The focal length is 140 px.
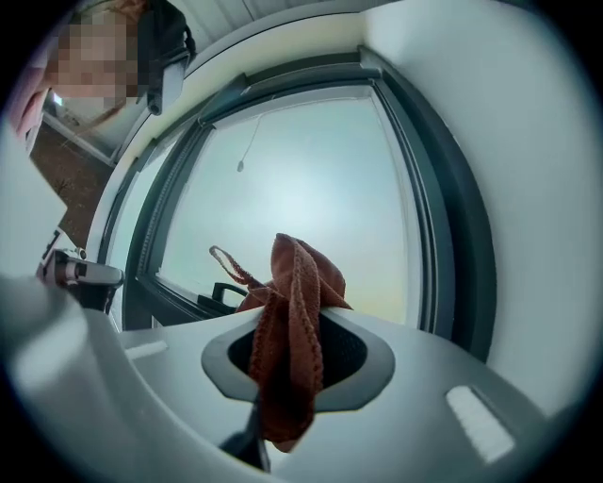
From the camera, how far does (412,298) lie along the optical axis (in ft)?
0.621

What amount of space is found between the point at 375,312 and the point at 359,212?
0.637 feet

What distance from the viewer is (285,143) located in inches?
15.79

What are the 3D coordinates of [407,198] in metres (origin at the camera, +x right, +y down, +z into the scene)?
(0.206, -0.071, 0.232)

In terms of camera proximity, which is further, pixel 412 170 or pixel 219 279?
pixel 219 279

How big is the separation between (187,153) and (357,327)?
2.638 feet

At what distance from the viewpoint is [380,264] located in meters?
0.240

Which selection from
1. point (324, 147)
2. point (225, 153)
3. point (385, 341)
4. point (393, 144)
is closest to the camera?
point (385, 341)

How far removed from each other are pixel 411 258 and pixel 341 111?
496 mm

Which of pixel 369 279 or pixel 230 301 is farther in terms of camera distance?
pixel 230 301

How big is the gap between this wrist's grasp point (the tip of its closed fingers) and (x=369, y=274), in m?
0.190

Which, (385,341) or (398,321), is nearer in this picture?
(385,341)

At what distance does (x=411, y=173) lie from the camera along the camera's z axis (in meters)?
0.214

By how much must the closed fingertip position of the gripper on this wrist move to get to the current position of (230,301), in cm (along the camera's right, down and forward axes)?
(-14.6, 9.0, 17.0)

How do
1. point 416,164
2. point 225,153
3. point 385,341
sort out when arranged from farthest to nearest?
point 225,153 → point 416,164 → point 385,341

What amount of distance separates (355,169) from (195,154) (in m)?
0.694

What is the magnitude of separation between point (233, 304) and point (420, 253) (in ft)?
1.197

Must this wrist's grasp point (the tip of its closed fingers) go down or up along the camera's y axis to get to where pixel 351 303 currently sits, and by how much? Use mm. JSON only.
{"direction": "down", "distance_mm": 68}

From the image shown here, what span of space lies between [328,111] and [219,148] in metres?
0.475

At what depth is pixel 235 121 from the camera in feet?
1.783

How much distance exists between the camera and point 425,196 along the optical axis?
0.180m

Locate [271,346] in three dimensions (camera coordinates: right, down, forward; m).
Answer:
(-0.016, 0.063, 0.068)

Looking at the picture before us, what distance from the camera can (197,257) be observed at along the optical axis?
367 millimetres

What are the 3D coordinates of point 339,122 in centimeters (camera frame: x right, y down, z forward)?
(12.3, -35.8, 37.1)

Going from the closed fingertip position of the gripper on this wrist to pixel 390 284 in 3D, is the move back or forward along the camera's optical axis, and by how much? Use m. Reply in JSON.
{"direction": "forward", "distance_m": 0.118}

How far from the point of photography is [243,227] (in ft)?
1.136

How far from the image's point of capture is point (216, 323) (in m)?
0.065
